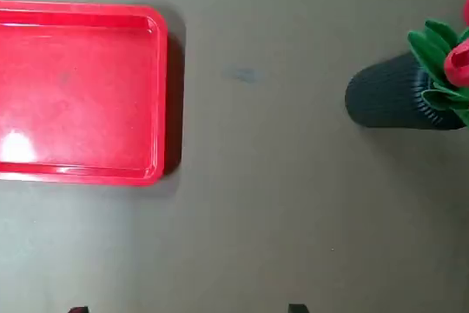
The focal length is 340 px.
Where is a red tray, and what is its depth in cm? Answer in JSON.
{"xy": [57, 83], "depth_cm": 53.1}
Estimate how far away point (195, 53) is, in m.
0.518
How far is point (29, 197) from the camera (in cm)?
57.0
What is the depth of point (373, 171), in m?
0.545
